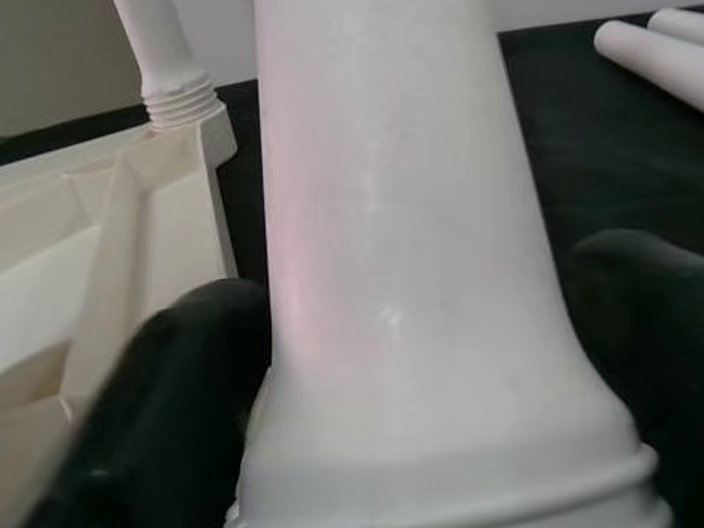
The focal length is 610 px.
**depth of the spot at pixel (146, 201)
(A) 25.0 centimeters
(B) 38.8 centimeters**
(B)

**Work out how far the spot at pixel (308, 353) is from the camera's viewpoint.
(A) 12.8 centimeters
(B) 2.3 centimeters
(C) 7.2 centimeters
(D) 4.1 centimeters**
(C)

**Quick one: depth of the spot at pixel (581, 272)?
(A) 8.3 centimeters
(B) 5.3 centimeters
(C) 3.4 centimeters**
(A)

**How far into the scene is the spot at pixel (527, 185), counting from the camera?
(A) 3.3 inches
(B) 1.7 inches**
(A)

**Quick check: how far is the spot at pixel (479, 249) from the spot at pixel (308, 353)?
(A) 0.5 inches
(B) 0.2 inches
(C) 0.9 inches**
(C)

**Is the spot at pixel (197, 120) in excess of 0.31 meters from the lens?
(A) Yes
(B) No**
(A)

